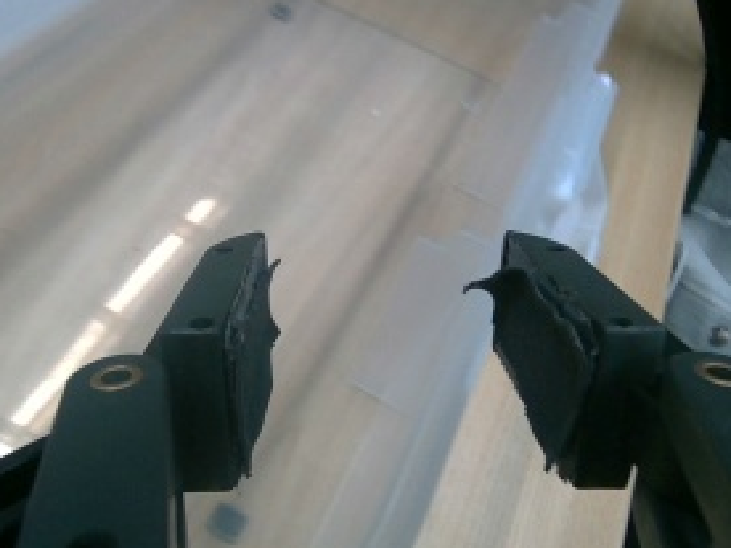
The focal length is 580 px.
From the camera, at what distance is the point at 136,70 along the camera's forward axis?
0.285 meters

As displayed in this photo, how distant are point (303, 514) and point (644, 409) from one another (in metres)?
0.141

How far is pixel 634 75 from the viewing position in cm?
37.7

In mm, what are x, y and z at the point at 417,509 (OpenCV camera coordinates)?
(18, 83, 200)

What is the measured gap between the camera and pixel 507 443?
0.725ft

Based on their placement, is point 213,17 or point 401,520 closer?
point 401,520

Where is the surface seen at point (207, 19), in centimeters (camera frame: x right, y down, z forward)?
(-8.7, -14.0, 31.7)

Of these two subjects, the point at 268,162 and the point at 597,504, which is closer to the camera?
the point at 597,504

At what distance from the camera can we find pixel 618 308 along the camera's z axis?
0.273ft

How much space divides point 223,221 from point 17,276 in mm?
82

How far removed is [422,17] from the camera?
1.196 feet

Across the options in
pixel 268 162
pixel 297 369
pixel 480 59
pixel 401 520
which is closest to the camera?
pixel 401 520

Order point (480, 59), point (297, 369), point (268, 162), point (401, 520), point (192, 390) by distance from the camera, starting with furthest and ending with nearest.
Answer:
point (480, 59) > point (268, 162) > point (297, 369) > point (401, 520) > point (192, 390)

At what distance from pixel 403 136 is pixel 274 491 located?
189 millimetres

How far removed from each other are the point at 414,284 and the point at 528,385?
0.516 feet

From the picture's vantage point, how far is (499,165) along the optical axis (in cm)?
30.5

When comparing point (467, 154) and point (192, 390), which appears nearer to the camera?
point (192, 390)

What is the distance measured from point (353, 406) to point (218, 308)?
5.55 inches

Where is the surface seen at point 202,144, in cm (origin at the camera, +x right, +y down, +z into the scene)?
(-7.6, -6.1, 26.8)

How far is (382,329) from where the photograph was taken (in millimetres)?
236

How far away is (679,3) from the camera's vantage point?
1.449 ft

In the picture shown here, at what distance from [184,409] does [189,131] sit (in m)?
0.219

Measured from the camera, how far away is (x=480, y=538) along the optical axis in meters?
0.199
